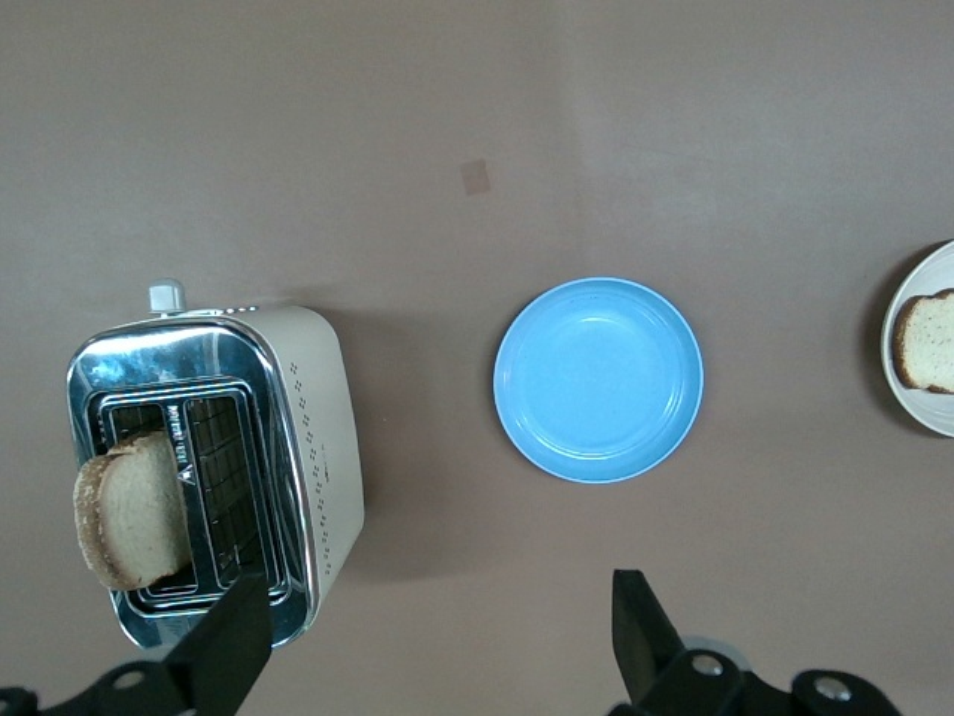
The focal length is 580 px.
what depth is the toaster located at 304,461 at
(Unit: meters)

0.413m or so.

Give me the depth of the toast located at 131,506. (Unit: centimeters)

It's about 38.0cm away.

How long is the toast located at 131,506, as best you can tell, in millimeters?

Roughly 97mm at its longest.

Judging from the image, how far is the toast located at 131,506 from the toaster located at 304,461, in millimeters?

Around 113mm, point to point.

